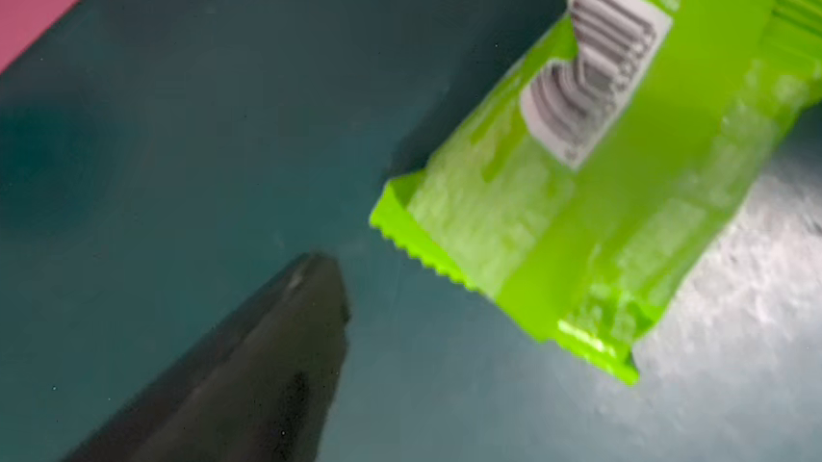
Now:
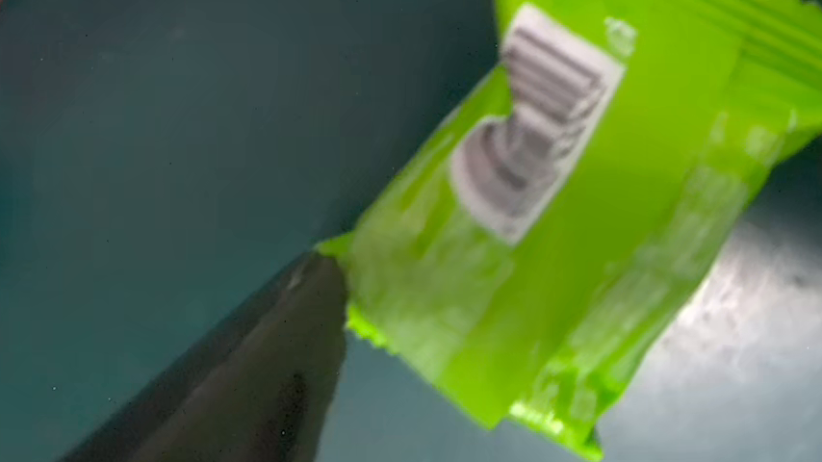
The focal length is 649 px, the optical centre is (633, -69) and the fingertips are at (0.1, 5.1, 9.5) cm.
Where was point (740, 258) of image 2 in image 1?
[765, 208]
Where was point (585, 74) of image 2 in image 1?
[640, 23]
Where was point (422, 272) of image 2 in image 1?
[490, 196]
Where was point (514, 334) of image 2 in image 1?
[570, 250]
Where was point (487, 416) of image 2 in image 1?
[538, 330]
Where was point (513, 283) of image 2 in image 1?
[572, 204]
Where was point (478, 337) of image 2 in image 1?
[538, 254]
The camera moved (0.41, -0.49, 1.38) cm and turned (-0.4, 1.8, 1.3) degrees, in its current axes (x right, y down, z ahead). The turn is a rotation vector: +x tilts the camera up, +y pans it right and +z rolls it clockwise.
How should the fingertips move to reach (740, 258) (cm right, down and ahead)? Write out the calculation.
Same point in image 1: (765, 208)
Lens distortion: small
Without the rotation = (765, 208) rotated by (0.4, -1.8, -1.3) degrees = (750, 198)
Shift in y = 198 - 258 = -60 px
Pixels from centre = 198 - (-69) = 267 px
Depth = (focal length * move down - pixels from centre * move ahead) / shift = (649 * (-0.49) - 267 * 1.38) / (-60) = (-318.01 - 368.46) / (-60) = -686.47 / (-60) = 11.4 cm
Right of the camera: about 1.9 cm
Down from the camera: about 5.4 cm
From the fingertips = (right, down, depth) - fingertips = (1.9, 5.4, 11.4) - (0.1, 5.1, 9.5) = (1.8, 0.3, 1.9) cm
Is that point where the fingertips would close? no
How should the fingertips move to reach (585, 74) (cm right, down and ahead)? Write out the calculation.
Same point in image 1: (640, 23)
Lens distortion: small
Without the rotation = (640, 23) rotated by (0.4, -1.8, -1.3) degrees = (622, 18)
Shift in y = 18 - 74 = -56 px
Pixels from centre = 18 - (-69) = 87 px
Depth = (focal length * move down - pixels from centre * move ahead) / shift = (649 * (-0.49) - 87 * 1.38) / (-56) = (-318.01 - 120.06) / (-56) = -438.07 / (-56) = 7.8 cm
Right of the camera = (x - centre x) * depth / focal length = (585 - 633) * 7.8 / 649 = -0.6 cm
Down from the camera = (y - centre y) * depth / focal length = (74 - (-69)) * 7.8 / 649 = 1.7 cm
From the fingertips = (right, down, depth) - fingertips = (-0.6, 1.7, 7.8) - (0.1, 5.1, 9.5) = (-0.7, -3.4, -1.7) cm
Is that point where the fingertips would close? no
